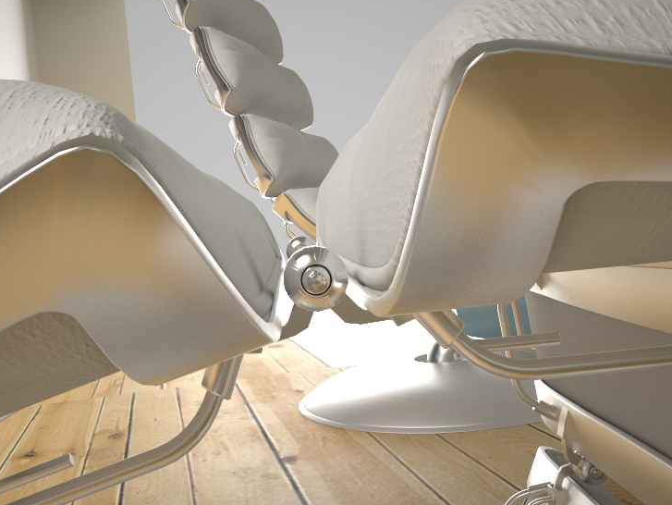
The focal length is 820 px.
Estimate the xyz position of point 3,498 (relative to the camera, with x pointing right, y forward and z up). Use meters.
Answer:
(-0.46, 1.11, -0.34)

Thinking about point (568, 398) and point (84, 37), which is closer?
point (568, 398)

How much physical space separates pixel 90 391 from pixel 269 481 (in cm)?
91

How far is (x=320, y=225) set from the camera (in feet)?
1.96

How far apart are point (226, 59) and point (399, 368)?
2.02 feet

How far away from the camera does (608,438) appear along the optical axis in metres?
0.48

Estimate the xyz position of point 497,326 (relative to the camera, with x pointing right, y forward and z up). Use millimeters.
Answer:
(442, 2295, -203)

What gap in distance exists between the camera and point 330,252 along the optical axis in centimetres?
25

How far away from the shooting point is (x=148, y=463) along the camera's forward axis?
8.6 inches

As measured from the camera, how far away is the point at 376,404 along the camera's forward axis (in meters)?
1.35

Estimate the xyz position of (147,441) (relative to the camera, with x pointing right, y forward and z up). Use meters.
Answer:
(-0.31, 1.36, -0.31)

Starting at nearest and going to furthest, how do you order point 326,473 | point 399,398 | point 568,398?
point 568,398 → point 326,473 → point 399,398

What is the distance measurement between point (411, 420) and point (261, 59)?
653 mm

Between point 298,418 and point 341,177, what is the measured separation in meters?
1.11

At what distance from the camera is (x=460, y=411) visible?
4.22 ft

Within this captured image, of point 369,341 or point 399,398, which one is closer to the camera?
point 399,398

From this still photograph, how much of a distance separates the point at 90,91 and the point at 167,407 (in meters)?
5.47

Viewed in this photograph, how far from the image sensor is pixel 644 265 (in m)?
0.29

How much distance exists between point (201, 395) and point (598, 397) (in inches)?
51.4

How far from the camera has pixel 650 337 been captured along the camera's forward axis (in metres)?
0.41

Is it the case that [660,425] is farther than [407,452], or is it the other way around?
[407,452]

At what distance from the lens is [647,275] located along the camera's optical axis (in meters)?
0.38

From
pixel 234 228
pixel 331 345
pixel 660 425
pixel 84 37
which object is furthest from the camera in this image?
pixel 84 37
